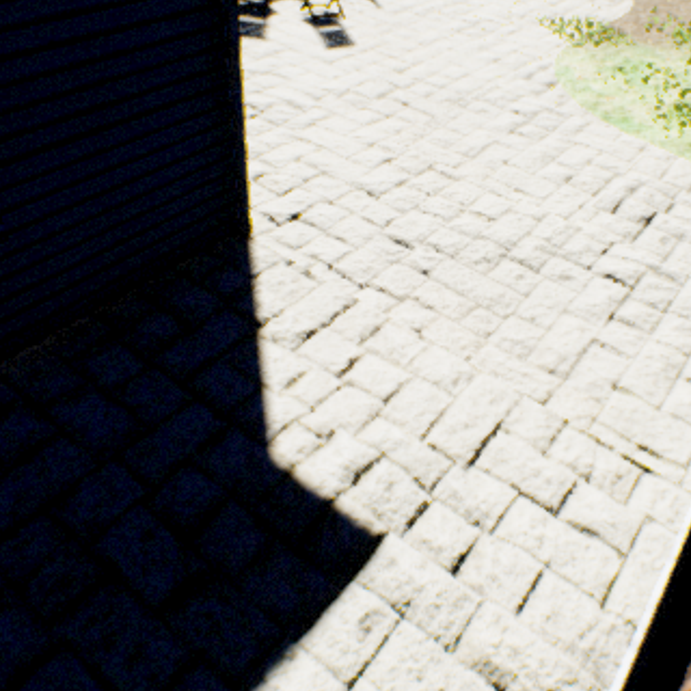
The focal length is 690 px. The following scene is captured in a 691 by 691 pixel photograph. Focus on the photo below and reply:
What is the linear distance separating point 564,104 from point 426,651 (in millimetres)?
7685

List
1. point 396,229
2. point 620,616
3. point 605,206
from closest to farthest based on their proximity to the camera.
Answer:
point 620,616, point 396,229, point 605,206

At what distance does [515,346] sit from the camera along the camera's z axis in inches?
228

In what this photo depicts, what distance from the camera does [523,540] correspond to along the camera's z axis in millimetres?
4560

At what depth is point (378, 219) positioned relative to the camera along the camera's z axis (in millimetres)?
7033

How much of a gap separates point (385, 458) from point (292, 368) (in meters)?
1.09

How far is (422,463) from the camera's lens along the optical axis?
16.3 ft

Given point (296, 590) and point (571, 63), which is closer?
point (296, 590)

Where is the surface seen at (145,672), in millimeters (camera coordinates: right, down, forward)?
(-991, 1659, 4089)

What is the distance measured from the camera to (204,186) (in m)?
6.14

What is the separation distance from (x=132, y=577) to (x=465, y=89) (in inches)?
298

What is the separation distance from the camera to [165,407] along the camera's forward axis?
5.31 m

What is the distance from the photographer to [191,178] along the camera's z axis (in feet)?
19.6

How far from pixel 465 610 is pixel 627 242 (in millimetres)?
4323

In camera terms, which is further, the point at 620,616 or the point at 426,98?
the point at 426,98

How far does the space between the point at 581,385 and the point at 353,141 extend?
4278 mm

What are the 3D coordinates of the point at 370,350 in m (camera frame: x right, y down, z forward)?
(0.23, 0.02, 5.73)

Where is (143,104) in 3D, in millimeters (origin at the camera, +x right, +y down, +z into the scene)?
(-1477, -1815, 5235)

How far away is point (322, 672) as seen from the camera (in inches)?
160

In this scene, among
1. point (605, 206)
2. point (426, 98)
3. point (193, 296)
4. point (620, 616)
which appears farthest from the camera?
point (426, 98)

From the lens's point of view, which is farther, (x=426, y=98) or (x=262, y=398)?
(x=426, y=98)

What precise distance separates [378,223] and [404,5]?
691cm

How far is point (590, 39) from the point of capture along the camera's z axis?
11.1 meters
